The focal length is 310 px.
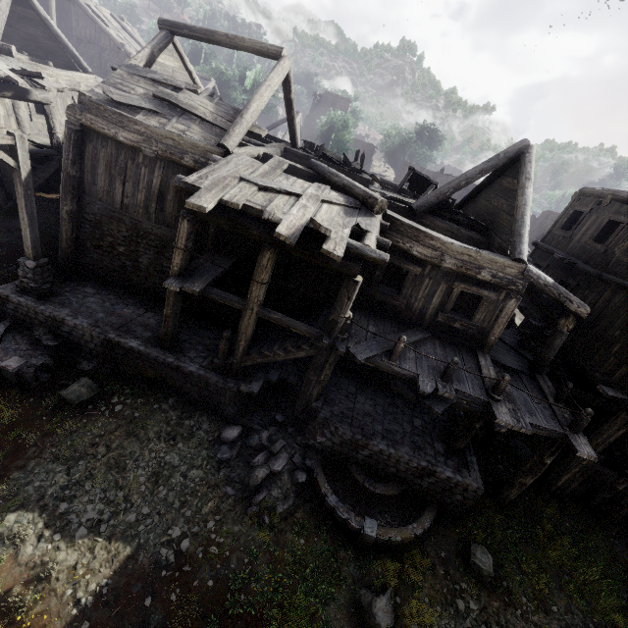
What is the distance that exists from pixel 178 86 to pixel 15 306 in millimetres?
8735

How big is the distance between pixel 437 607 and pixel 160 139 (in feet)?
48.2

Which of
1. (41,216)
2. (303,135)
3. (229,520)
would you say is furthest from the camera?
(303,135)

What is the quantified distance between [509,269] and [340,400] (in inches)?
255

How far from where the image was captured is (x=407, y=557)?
8.42 metres

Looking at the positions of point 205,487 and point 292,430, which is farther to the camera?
point 292,430

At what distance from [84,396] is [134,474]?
2808mm

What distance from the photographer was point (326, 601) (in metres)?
7.30

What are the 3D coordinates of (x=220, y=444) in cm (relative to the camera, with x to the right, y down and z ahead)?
(-277, 388, 930)

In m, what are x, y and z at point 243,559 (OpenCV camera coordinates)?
(-1.68, 5.90, 7.54)

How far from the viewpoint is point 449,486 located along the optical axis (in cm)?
892

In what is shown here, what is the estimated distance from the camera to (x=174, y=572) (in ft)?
23.2

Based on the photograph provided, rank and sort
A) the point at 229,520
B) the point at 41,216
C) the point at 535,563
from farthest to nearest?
1. the point at 41,216
2. the point at 535,563
3. the point at 229,520

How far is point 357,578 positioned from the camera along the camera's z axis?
781 centimetres

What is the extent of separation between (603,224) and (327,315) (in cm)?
1224

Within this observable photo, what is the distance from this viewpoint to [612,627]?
27.9 feet

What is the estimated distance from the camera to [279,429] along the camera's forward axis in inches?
388

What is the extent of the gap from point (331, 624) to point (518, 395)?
7.71 meters

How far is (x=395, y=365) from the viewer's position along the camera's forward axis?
8555 millimetres

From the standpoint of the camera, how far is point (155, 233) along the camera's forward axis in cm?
1058

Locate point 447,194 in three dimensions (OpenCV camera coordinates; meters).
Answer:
(4.71, -4.19, 11.05)

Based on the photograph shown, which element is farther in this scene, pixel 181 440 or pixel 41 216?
pixel 41 216

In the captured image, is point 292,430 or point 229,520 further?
point 292,430
